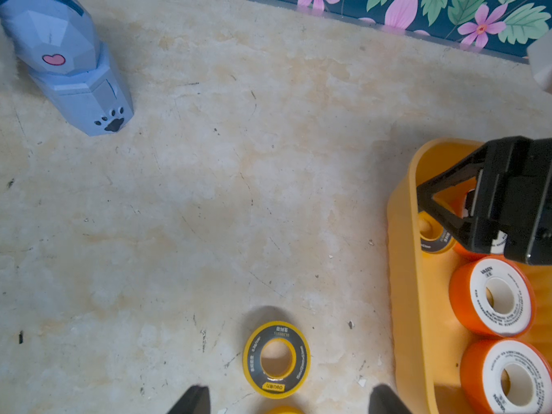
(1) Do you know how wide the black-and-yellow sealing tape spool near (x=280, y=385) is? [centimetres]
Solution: 5.2 cm
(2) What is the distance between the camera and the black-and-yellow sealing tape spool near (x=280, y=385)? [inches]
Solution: 8.3 in
